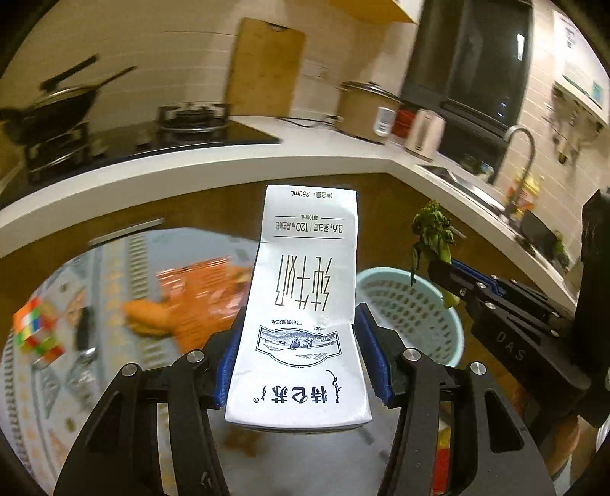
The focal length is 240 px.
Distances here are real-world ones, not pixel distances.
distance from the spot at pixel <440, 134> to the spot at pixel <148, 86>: 49.0 in.
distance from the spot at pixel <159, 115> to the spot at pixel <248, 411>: 27.0 in.
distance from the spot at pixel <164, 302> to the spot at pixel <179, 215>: 8.6 in.
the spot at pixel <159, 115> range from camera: 18.1 in.
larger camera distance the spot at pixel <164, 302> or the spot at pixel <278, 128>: The spot at pixel <278, 128>.
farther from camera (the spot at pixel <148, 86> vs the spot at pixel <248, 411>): The spot at pixel <148, 86>.
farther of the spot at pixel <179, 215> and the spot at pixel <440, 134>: The spot at pixel <440, 134>.
